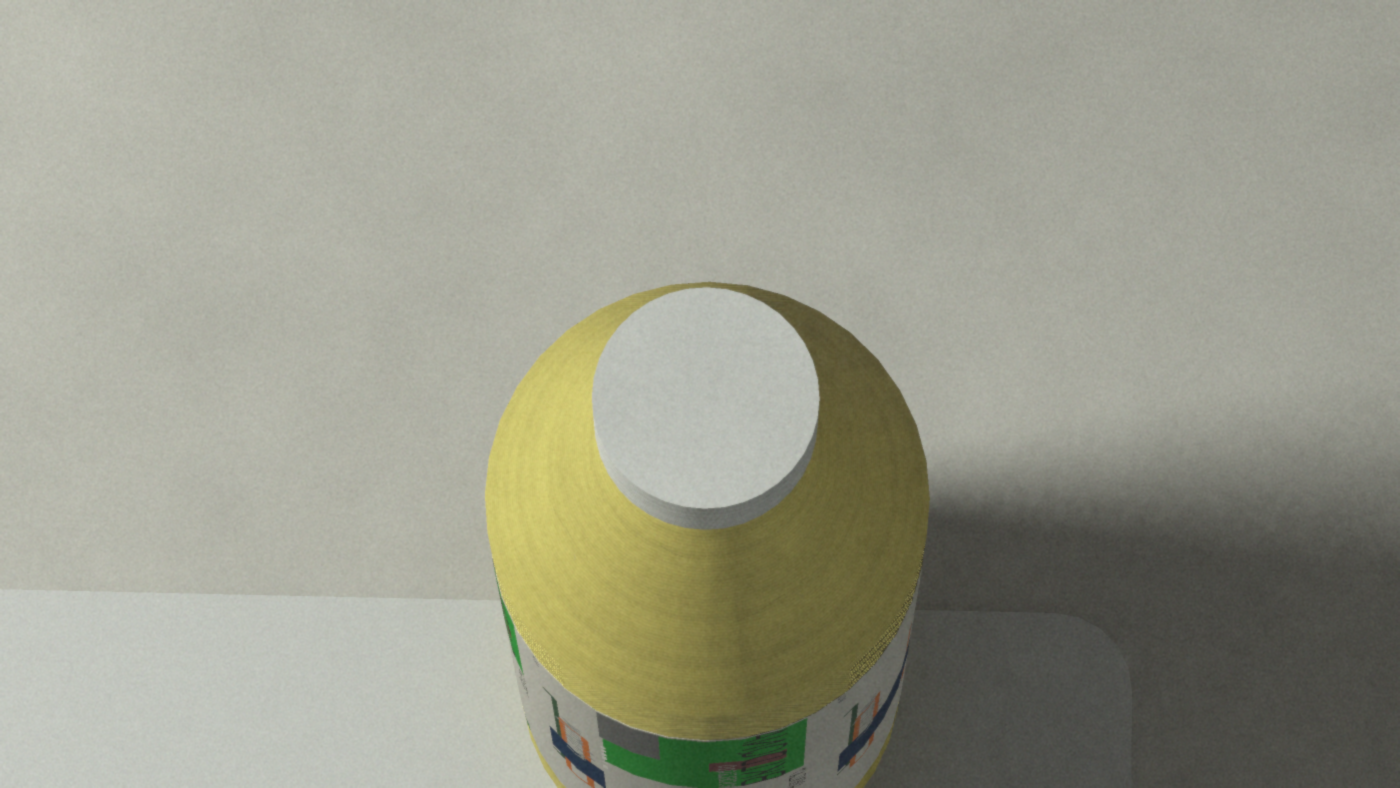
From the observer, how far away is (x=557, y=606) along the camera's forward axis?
758 mm

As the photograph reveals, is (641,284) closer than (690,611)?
No

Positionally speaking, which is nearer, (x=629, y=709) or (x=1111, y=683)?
(x=629, y=709)

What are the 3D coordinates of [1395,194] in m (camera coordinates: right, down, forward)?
(0.119, -0.034, 0.923)

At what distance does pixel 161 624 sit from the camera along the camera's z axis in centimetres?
90.6

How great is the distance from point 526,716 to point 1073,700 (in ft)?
0.307

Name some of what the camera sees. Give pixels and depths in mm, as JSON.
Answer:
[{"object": "bottle", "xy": [708, 544], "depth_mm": 733}]

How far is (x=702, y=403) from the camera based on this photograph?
0.713m

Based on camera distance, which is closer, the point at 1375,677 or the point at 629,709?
the point at 629,709

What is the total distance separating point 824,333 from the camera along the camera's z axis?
0.767 m

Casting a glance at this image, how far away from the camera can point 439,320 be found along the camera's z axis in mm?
919

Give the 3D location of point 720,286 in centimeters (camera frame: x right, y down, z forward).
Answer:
(0.3, -1.5, 77.5)

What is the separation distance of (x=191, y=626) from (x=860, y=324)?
124 mm

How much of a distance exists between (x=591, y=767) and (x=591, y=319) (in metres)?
0.094

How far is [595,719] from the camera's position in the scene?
791 mm

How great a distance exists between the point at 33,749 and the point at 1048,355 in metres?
0.183

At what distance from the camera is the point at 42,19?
0.932 meters

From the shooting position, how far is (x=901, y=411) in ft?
2.527
